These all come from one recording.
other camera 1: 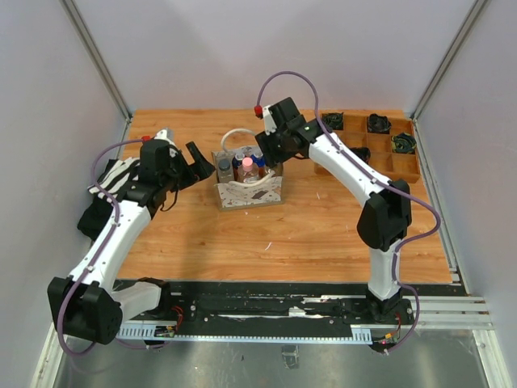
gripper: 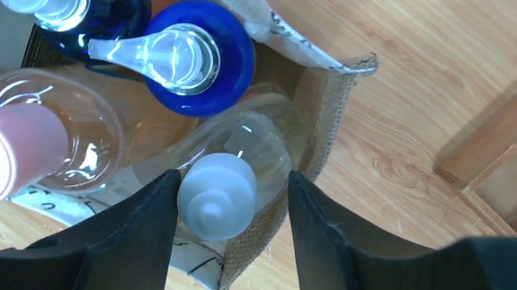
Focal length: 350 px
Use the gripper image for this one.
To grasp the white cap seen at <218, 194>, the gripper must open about 0.029 m.
